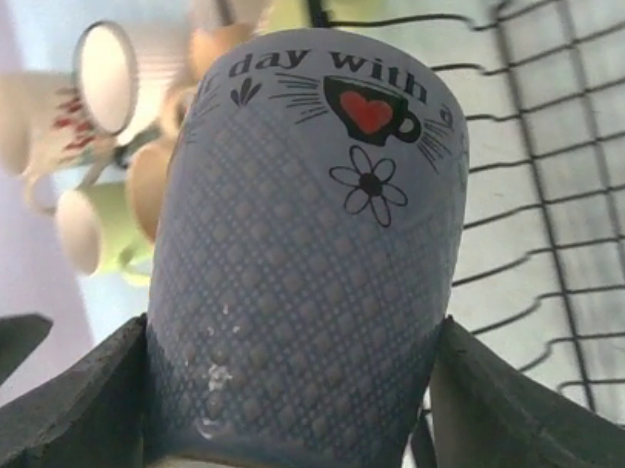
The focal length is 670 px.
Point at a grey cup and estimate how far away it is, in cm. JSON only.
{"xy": [311, 220], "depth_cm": 11.5}
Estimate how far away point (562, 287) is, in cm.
40.0
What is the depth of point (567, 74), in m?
0.370
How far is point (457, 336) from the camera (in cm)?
12.6
